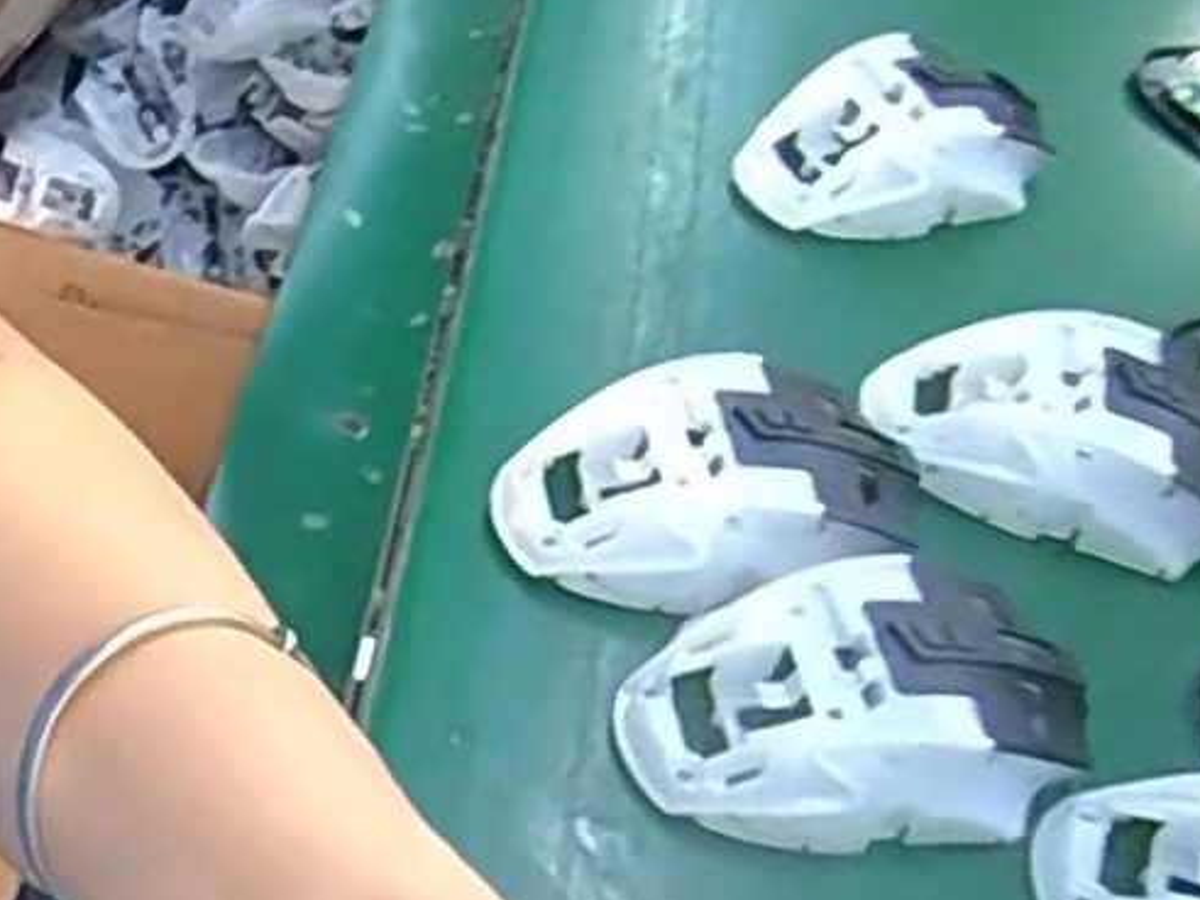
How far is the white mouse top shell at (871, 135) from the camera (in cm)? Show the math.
Edge pixels: (731, 177), (1037, 109)
Real span ≈ 10.7 cm
Span in pixels = √((1037 − 731)² + (177 − 109)²) = 313 px
Focal length ≈ 1470 px
Distance = focal length × real span ÷ span in pixels = 1470 × 10.7 ÷ 313 = 50.3 cm
